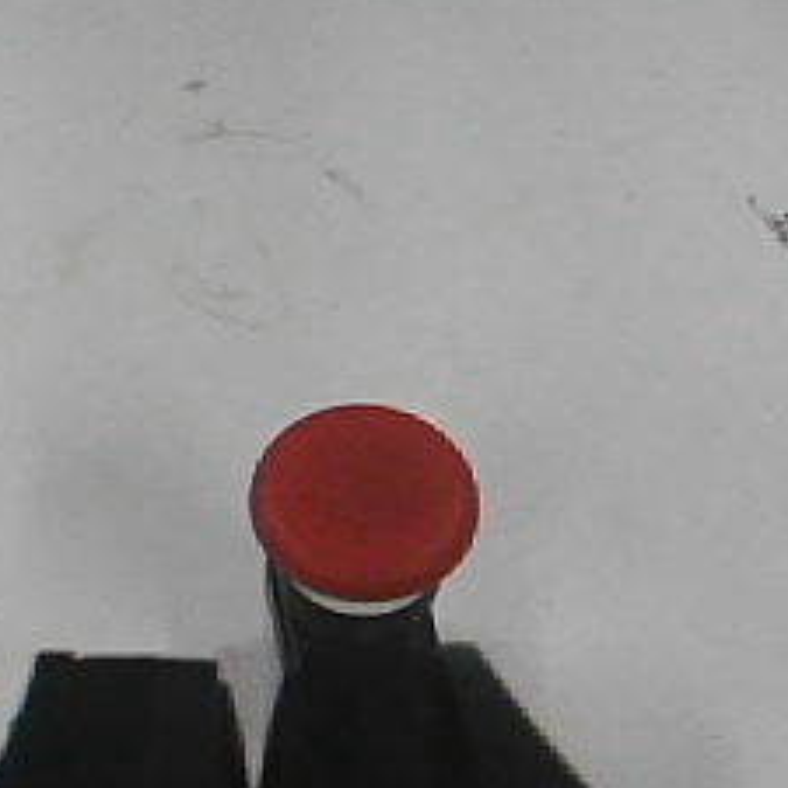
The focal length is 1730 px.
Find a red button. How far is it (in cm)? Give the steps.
Pixel: (362, 495)
Edge pixels: (253, 504), (478, 504)
Apparent size = 478 − 253 = 225 px
Actual size ≈ 3.7 cm
Distance = focal length × actual size ÷ apparent size = 1730 × 3.7 ÷ 225 = 28.4 cm
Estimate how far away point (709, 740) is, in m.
0.344
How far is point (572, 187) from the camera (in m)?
0.437
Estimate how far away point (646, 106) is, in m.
0.458
